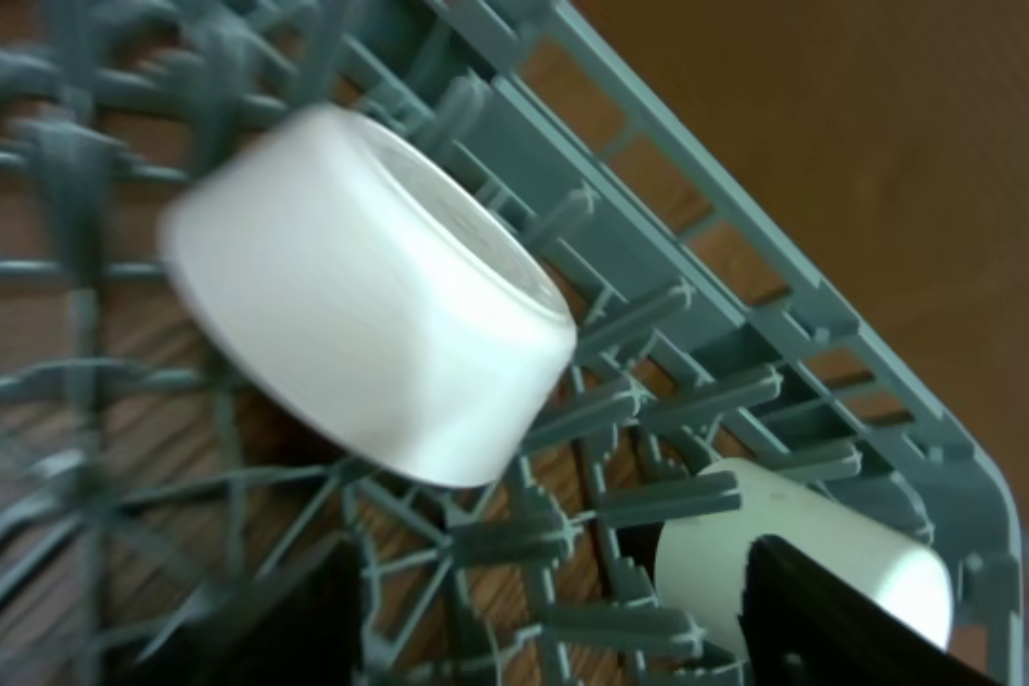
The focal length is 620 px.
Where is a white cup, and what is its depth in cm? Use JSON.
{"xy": [824, 524], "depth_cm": 22.1}
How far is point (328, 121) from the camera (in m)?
0.149
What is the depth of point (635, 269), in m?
0.293
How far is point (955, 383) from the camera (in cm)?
43.8
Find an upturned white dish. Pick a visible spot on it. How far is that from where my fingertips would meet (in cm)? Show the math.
Where the fingertips would meet: pixel (549, 567), depth ≈ 9.5 cm
Upturned white dish: pixel (366, 305), depth ≈ 14.3 cm
Ahead = object depth - fingertip depth = 14.3 - 9.5 = 4.8 cm
Right of the fingertips ≈ -4.2 cm
Down from the fingertips ≈ -4.3 cm
Straight-line distance = sqrt(ahead^2 + right^2 + down^2) = sqrt(4.8^2 + (-4.2)^2 + (-4.3)^2) = 7.7 cm
